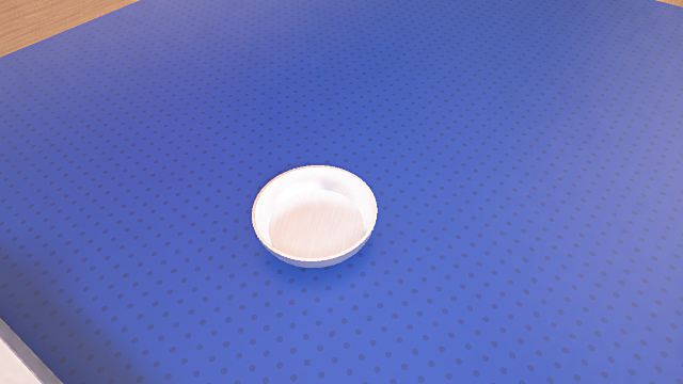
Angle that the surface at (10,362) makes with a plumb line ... 90 deg
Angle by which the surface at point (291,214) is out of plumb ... 90 deg
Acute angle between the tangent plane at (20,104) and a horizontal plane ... 0 deg
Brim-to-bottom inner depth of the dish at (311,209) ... 1.4 cm
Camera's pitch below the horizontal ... 47 deg
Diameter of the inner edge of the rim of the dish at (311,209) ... 6.6 cm
